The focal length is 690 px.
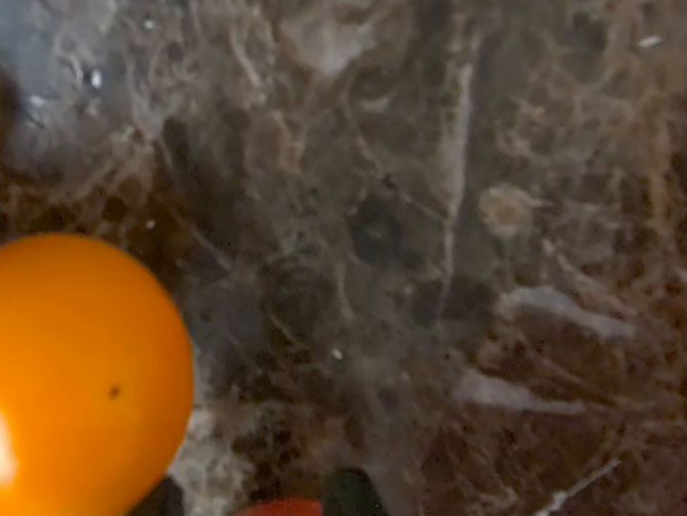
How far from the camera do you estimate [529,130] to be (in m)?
0.097

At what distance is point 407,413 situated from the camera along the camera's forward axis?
12.1 centimetres

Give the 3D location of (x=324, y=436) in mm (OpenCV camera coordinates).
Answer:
(-4, 26, 121)

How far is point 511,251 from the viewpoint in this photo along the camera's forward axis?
0.353 ft

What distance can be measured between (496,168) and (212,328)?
0.047 meters

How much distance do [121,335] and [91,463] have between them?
13 millimetres

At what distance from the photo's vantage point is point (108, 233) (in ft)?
0.306

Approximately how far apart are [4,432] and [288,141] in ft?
0.151

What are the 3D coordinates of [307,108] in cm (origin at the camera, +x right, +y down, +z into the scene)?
(-0.5, -1.9, 8.9)

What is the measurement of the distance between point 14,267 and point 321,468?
66 mm

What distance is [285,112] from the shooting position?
0.089 m

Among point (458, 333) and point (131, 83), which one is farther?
point (458, 333)

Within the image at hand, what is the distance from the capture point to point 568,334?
0.388ft

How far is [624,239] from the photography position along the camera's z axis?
0.110 meters

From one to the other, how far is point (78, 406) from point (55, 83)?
3.6 cm

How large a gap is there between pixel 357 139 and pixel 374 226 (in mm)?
13

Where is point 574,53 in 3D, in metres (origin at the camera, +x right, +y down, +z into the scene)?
(0.030, -0.026, 0.092)

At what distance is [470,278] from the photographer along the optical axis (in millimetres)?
109

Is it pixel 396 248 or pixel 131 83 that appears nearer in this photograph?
pixel 131 83

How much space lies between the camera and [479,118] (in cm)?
9.5
